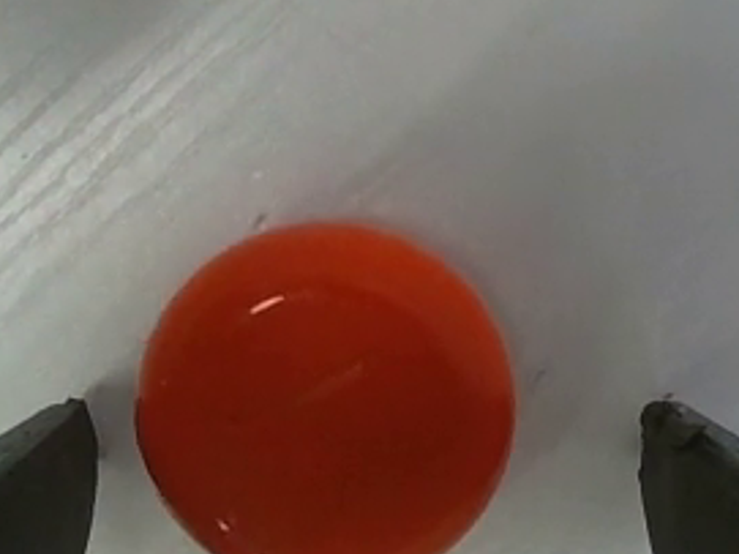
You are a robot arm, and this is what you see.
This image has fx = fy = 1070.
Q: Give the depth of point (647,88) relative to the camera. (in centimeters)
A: 14.2
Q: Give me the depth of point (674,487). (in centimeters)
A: 13.1
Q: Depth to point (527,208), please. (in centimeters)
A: 14.5
